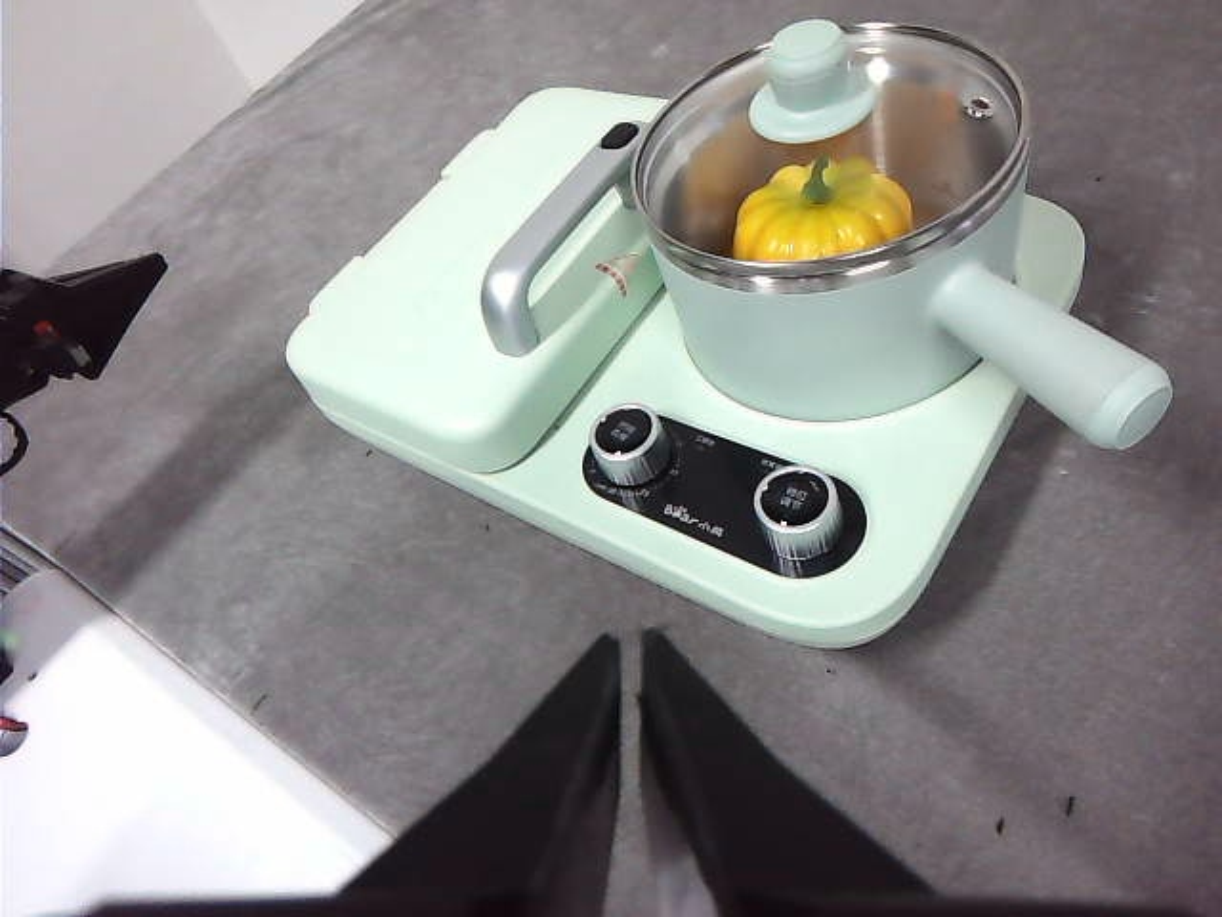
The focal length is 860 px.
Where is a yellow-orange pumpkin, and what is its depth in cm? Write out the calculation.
Pixel: (820, 211)
Edge pixels: (736, 223), (908, 194)
Size in pixels = √((908 - 736)² + (223 - 194)²) = 174 px
Real size ≈ 7.6 cm
Depth = focal length · real size / size in pixels = 860 · 7.6 / 174 = 37.6 cm
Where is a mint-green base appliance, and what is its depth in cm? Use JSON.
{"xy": [575, 480], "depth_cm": 39.9}
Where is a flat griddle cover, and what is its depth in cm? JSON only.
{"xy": [449, 306], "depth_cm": 44.8}
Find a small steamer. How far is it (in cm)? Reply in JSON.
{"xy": [841, 325], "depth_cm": 32.9}
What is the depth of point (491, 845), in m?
0.073
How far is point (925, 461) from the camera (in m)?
0.352
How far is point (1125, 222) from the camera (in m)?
0.466
